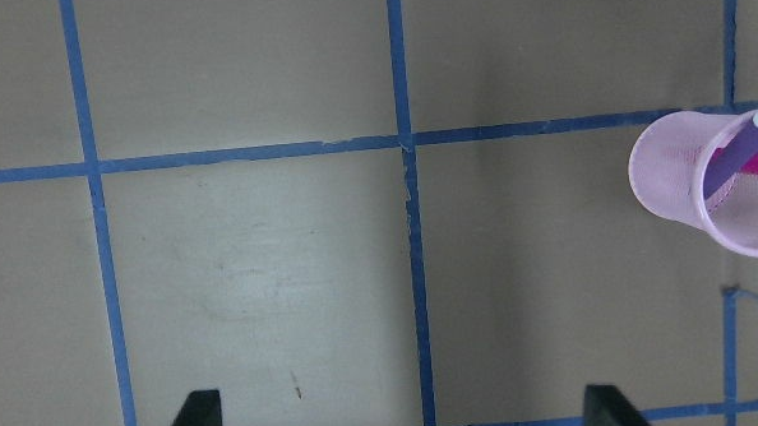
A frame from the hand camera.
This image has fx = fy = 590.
The side-to-side move that centers the gripper on the pink cup is 19 cm right.
Judging by the wrist camera, the tool tip reaches alignment with the pink cup by moving up.
Projected onto the approach axis, the distance from the fingertips to the pink cup comes to 24 cm.
